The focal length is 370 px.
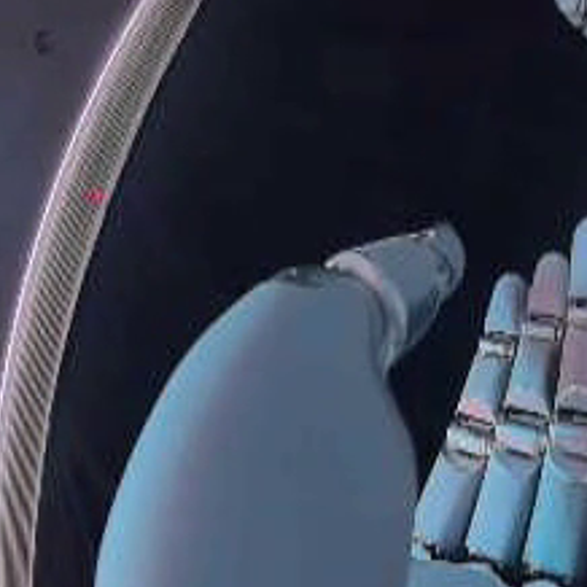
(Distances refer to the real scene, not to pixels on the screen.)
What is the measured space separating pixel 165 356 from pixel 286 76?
0.79m

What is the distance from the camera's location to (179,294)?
1.07 metres

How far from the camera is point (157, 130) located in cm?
141.1

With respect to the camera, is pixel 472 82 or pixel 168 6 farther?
pixel 168 6

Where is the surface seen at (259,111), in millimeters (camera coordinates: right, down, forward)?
(-123, -470, 1169)

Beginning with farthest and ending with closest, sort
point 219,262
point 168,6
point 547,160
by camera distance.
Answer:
1. point 168,6
2. point 219,262
3. point 547,160

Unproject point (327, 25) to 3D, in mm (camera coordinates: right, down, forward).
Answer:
(81, -749, 1178)

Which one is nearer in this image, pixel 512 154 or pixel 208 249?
pixel 512 154

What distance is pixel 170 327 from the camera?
105.3cm

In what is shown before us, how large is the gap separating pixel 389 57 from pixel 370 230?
0.48 m

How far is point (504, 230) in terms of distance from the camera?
0.71m

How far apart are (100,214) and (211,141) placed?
0.50 m

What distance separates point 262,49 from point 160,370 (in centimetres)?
95.2

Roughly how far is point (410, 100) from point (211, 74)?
0.83 m

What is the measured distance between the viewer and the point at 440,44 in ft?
3.08

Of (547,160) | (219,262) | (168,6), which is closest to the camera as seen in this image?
(547,160)

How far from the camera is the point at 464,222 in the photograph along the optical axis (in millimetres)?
752

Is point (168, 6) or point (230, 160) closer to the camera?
point (230, 160)

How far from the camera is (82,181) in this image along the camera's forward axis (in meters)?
1.32

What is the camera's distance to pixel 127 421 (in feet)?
3.40

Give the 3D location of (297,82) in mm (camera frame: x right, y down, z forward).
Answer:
(-7, -545, 1139)

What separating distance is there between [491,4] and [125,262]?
135.4 cm

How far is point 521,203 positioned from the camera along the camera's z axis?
2.309 ft
